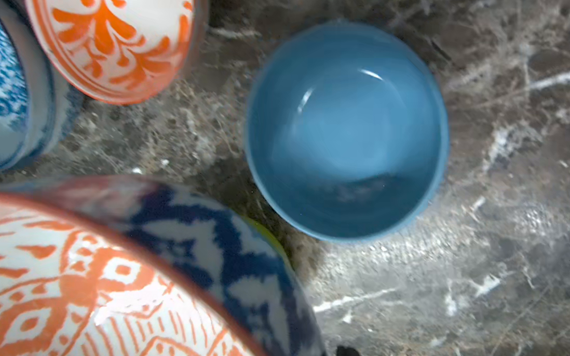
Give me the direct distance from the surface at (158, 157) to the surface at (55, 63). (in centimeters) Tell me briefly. Measured point to point, the surface at (158, 157) and the surface at (55, 63) are 9.3 centimeters apart.
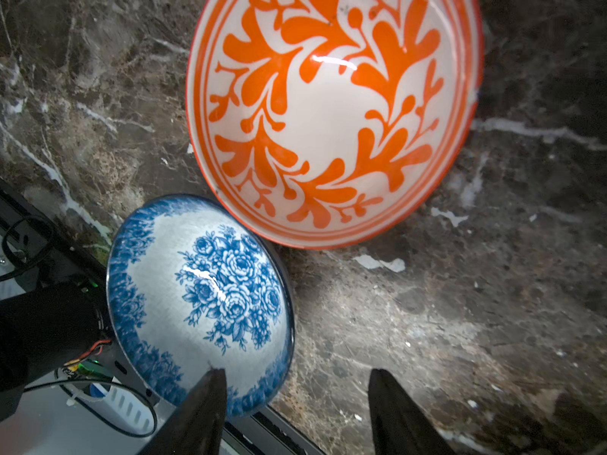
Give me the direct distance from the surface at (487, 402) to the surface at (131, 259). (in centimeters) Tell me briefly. Measured point to point, the surface at (487, 402) and the surface at (131, 259) are 23.5 centimeters apart.
